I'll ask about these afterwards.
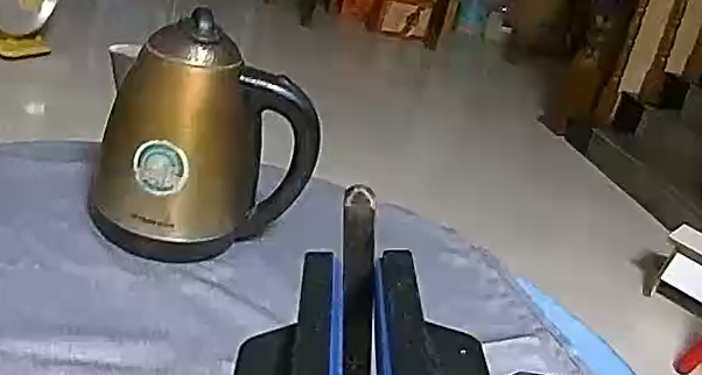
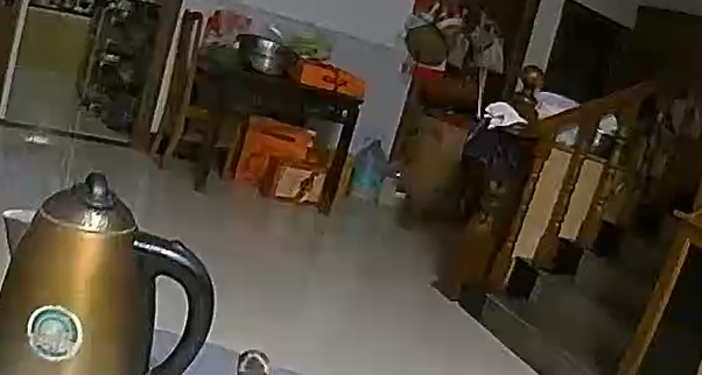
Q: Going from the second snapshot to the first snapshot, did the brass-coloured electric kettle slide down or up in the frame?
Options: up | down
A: up
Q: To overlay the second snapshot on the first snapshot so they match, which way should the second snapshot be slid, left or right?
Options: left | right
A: right
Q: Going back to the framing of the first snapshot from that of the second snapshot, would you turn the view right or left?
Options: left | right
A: left
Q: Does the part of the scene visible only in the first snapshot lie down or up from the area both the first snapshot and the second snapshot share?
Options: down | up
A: down
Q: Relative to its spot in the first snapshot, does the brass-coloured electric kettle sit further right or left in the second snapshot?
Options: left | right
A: left
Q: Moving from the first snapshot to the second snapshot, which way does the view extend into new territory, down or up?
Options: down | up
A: up
